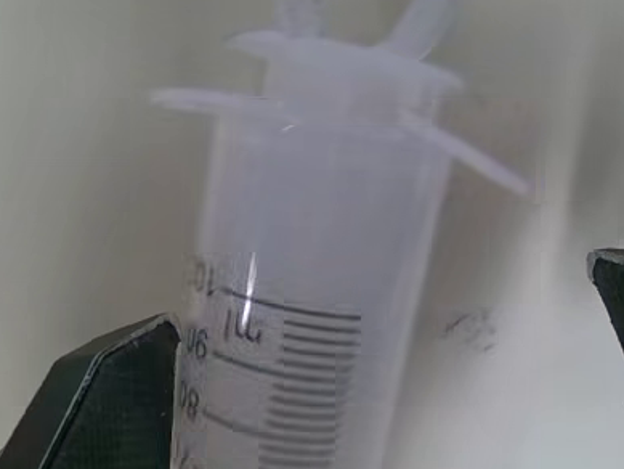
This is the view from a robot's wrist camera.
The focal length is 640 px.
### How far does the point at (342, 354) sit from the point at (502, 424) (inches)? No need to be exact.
I'd say 2 in.

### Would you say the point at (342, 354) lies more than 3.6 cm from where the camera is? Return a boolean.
True

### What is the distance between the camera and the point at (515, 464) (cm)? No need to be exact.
Around 11 cm.

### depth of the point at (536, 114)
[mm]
I'd say 107 mm.

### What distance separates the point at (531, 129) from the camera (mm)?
It's 107 mm away.

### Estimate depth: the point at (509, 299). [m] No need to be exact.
Its depth is about 0.11 m.

